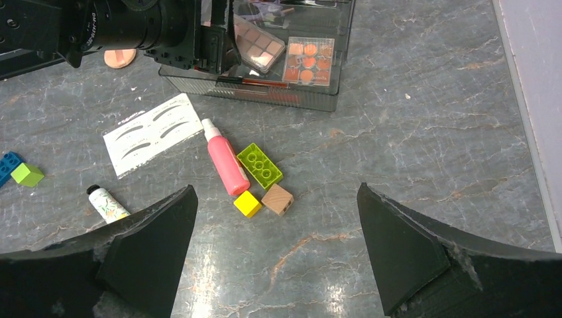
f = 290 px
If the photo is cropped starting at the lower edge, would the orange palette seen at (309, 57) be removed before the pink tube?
no
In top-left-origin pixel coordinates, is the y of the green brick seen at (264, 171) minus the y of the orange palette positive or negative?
positive
